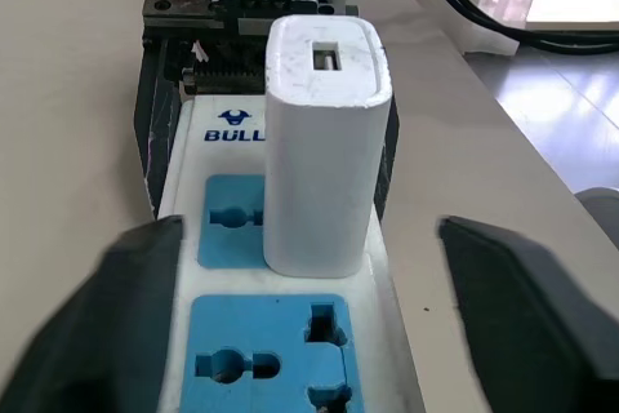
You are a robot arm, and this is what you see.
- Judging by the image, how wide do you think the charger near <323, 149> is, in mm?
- That'd be about 24 millimetres.
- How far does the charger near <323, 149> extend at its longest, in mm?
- Roughly 65 millimetres at its longest.
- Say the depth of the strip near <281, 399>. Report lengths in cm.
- That's 10.0 centimetres.
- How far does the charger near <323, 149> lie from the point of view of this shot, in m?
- That's 0.100 metres.
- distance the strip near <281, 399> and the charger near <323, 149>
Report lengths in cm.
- Close to 5.0 centimetres.
